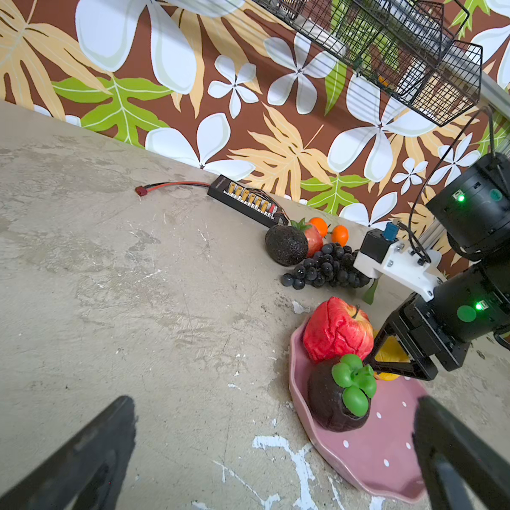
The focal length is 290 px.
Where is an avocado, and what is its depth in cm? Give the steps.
Position in the image: (286, 241)
Opposite edges: (265, 245), (308, 245)
Size in pixels = 308 - 265 = 43 px
Real size ≈ 6.6 cm
Depth = focal length * real size / size in pixels = 290 * 6.6 / 43 = 44.5 cm
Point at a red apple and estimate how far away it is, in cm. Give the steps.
Position in the image: (337, 335)
Opposite edges: (304, 331), (371, 326)
Size in pixels = sqrt((371 - 304)^2 + (331 - 326)^2) = 67 px
Real size ≈ 7.1 cm
Depth = focal length * real size / size in pixels = 290 * 7.1 / 67 = 30.7 cm
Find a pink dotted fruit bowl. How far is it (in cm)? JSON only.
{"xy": [371, 454], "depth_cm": 27.9}
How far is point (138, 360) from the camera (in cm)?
25.2
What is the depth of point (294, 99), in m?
0.584
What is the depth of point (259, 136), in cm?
61.5
